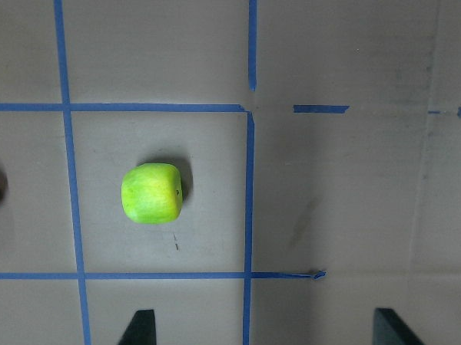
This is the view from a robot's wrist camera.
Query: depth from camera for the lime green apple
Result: 0.413 m
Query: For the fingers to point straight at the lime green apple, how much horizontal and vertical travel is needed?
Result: 0.114 m left, then 0.020 m up
